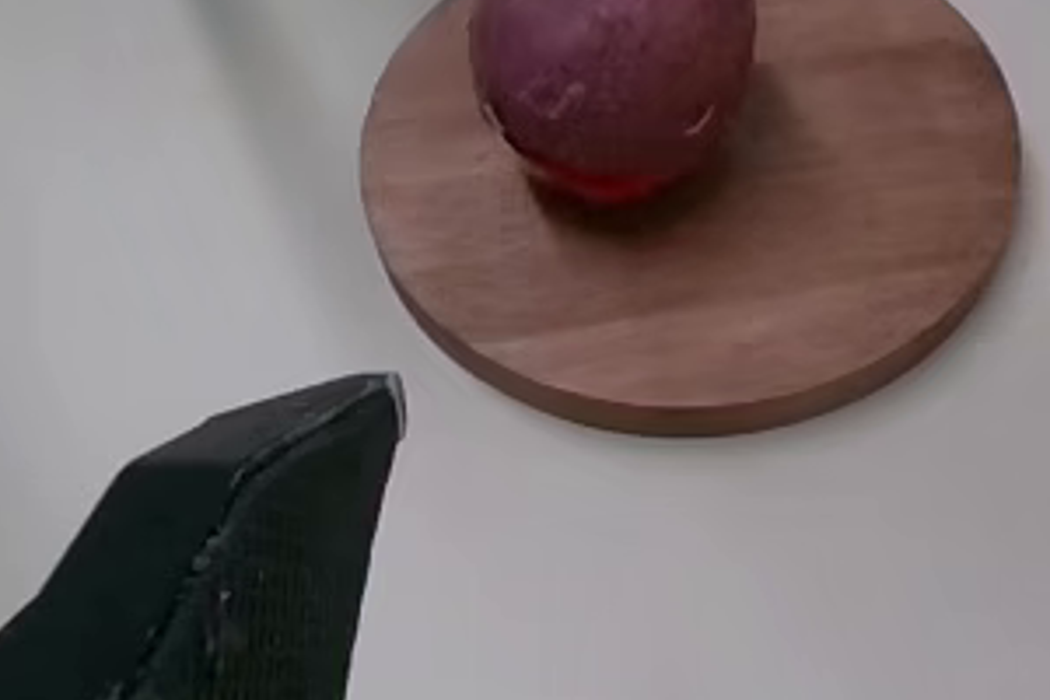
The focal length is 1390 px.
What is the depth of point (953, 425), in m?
0.272
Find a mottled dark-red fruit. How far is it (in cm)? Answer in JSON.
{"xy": [617, 8], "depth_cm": 25.1}
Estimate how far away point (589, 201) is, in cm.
28.6
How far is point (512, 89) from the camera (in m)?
0.254
